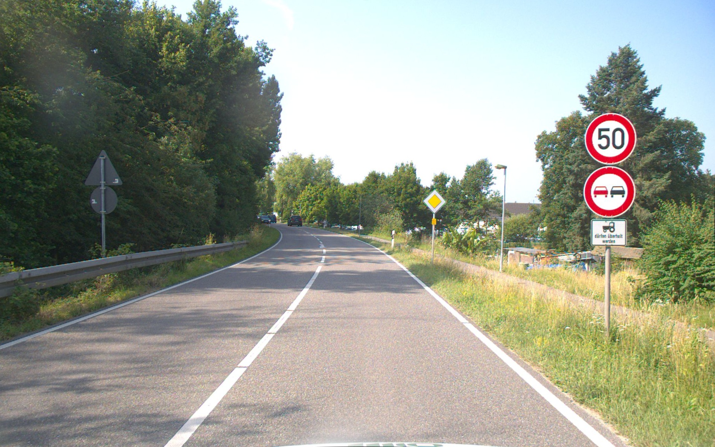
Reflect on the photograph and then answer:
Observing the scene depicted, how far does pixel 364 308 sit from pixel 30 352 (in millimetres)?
5713

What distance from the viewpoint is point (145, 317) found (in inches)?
391

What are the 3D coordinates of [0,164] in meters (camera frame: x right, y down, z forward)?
(-10.29, -1.51, 17.08)

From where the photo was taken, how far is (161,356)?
7.09 m

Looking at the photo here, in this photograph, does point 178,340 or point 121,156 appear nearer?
point 178,340

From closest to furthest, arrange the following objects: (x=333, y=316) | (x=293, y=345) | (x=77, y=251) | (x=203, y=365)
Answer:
(x=203, y=365)
(x=293, y=345)
(x=333, y=316)
(x=77, y=251)

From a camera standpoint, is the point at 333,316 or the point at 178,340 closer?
the point at 178,340

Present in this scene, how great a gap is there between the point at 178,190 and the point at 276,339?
24.1 meters

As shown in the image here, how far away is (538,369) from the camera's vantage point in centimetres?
693

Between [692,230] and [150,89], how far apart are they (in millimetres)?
33701

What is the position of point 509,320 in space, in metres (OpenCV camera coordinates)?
(2.19, 1.43, 9.00)

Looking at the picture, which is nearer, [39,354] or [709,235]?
[39,354]

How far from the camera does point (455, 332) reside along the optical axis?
9045 mm

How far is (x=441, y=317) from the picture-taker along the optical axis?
10545 millimetres

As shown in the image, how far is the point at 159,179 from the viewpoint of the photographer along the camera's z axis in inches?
1118

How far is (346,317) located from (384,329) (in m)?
1.18

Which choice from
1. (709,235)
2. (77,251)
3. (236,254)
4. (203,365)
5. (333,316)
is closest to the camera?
(203,365)

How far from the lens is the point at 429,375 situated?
6396 millimetres

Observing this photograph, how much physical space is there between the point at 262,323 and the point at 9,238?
37.0ft

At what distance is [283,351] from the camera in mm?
7494

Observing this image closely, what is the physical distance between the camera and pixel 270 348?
25.2ft

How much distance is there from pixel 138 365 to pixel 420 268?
554 inches

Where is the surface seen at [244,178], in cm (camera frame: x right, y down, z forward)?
(-1062, -351, 5370)
